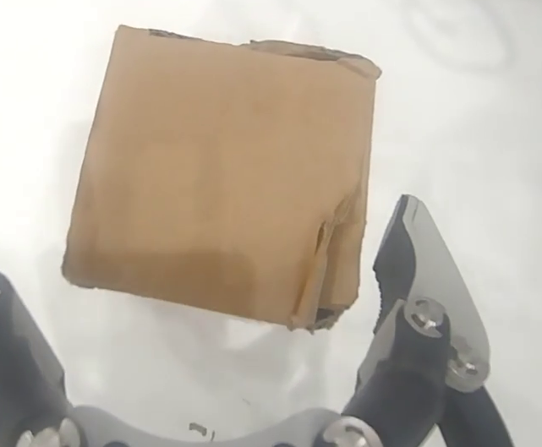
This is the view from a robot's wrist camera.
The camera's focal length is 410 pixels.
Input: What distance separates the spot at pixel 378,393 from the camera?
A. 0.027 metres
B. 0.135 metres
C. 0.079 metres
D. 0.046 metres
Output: C.
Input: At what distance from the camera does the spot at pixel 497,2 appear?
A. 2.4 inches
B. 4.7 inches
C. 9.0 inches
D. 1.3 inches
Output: C.
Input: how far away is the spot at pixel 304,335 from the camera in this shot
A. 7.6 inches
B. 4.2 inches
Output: A.
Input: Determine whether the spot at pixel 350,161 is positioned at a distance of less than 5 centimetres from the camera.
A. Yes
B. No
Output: B.
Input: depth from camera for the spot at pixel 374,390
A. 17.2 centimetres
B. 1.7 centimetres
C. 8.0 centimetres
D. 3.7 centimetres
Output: C.
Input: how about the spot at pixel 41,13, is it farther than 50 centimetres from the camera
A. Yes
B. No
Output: B.
